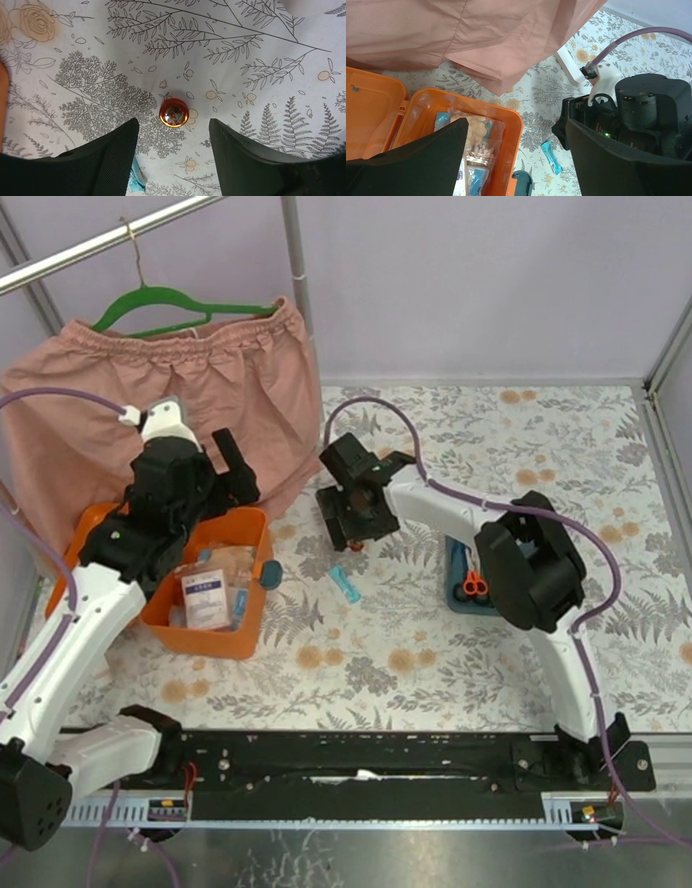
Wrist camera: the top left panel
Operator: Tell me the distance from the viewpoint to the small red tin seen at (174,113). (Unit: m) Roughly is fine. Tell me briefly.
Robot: About 0.15 meters from the camera.
